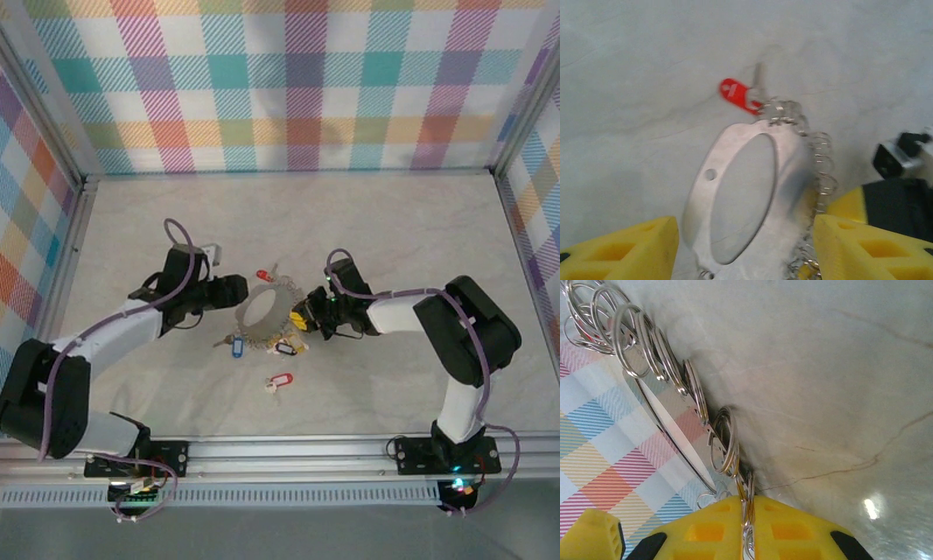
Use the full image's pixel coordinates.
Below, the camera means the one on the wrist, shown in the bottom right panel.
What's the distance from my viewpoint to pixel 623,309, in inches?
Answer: 3.1 inches
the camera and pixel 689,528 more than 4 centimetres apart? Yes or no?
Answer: yes
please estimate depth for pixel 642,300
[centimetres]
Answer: 7.1 centimetres
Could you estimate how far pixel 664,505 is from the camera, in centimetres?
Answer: 64.4 centimetres
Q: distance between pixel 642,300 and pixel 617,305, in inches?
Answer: 0.9 inches
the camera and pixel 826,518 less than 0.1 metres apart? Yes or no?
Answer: yes
